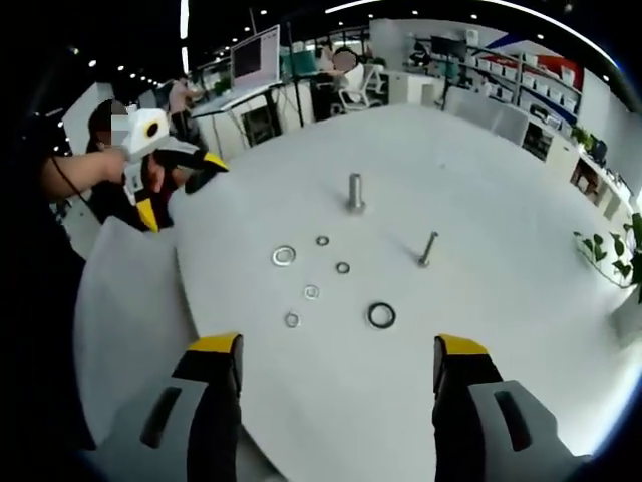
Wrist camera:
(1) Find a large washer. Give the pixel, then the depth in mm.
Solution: <381, 316>, 229mm
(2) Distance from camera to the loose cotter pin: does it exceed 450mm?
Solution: not visible
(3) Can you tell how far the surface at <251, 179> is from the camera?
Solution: 457mm
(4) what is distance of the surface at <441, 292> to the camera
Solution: 238mm
